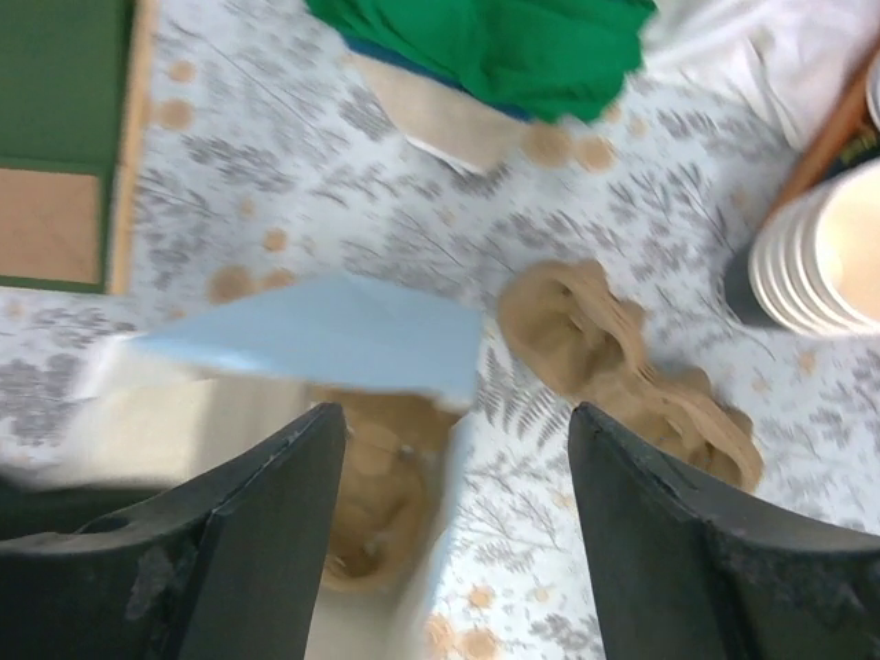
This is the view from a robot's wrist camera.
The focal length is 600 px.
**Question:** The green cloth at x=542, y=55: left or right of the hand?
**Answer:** right

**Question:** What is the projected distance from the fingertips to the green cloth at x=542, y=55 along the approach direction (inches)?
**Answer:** 13.0

